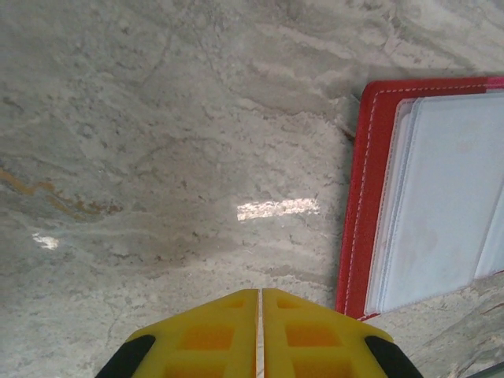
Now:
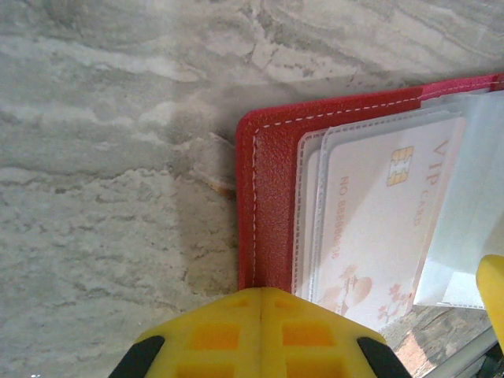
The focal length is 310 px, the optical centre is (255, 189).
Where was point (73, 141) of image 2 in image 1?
[279, 87]
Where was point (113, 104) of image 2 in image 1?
[304, 67]
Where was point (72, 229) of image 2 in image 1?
[264, 145]
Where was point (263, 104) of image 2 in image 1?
[385, 79]
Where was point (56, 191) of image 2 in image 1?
[263, 118]
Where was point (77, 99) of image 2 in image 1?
[287, 62]
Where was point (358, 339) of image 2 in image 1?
on the gripper
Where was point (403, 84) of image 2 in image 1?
[484, 76]
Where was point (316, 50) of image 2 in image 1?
[424, 45]
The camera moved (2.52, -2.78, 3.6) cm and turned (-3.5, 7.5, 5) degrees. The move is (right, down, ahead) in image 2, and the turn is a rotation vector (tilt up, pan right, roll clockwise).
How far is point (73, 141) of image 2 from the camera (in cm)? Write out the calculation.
In image 1: (279, 87)
Lens distortion: small
Corrected for the turn = (279, 87) rotated by (3.5, -7.5, -5) degrees = (228, 66)
Shift in x = 228 - 73 = 155 px
Pixels from centre = 228 - 255 = -27 px
Depth = (focal length × move right - pixels from centre × move ahead) / shift = (310 × 2.52 - (-27) × 3.6) / 155 = (781.2 - (-97.2)) / 155 = 878.4 / 155 = 5.7 cm
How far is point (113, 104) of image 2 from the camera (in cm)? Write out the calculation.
In image 1: (304, 67)
Lens distortion: small
Corrected for the turn = (304, 67) rotated by (3.5, -7.5, -5) degrees = (252, 44)
Shift in x = 252 - 113 = 139 px
Pixels from centre = 252 - 255 = -3 px
Depth = (focal length × move right - pixels from centre × move ahead) / shift = (310 × 2.52 - (-3) × 3.6) / 139 = (781.2 - (-10.8)) / 139 = 792 / 139 = 5.7 cm
